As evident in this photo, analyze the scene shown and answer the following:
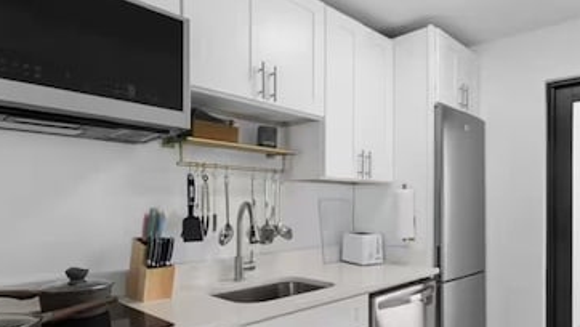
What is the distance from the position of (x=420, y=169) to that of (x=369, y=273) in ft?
2.45

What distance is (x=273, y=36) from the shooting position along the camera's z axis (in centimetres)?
210

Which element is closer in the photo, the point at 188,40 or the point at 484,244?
the point at 188,40

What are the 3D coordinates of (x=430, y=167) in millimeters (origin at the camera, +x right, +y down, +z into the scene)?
(876, 25, 2472)

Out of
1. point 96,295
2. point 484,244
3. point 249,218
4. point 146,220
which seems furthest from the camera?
point 484,244

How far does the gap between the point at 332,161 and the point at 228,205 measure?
60 centimetres

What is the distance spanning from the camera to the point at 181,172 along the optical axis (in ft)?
6.82

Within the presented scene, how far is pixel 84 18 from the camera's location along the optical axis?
1.50 metres

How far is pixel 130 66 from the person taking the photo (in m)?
1.57

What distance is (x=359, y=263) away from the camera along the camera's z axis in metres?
2.50

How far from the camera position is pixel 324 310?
1.72 meters

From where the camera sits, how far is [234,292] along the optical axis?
6.63ft

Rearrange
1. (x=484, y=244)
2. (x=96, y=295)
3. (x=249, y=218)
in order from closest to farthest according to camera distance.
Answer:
1. (x=96, y=295)
2. (x=249, y=218)
3. (x=484, y=244)

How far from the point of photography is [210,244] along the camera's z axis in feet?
6.95

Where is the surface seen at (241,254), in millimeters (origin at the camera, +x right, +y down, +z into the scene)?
(-230, 461, 2111)

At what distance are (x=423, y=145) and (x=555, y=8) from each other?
3.76 feet

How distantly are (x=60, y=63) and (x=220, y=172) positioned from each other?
90cm

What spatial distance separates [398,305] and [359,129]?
3.44ft

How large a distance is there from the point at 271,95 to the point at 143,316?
1.11 m

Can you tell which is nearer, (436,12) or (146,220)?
(146,220)

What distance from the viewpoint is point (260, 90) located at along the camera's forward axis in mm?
2026

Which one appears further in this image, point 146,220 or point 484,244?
point 484,244

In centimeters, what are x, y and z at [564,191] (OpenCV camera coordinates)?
(185, 18, 251)
